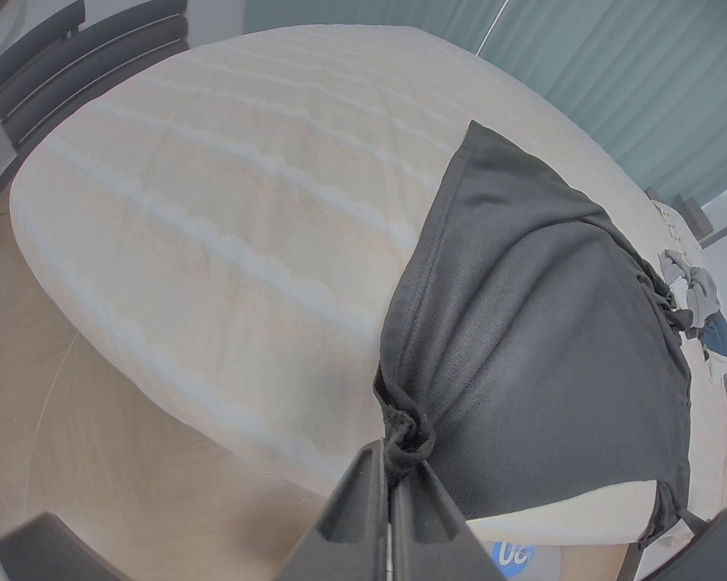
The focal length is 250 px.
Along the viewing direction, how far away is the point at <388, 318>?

Approx. 139mm.

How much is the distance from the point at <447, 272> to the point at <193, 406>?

Approx. 166mm.

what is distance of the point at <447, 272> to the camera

Approx. 155mm.

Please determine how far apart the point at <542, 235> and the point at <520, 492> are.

Approx. 209mm.

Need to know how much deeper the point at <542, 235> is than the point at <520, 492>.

Approx. 78mm.

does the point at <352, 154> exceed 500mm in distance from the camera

No.

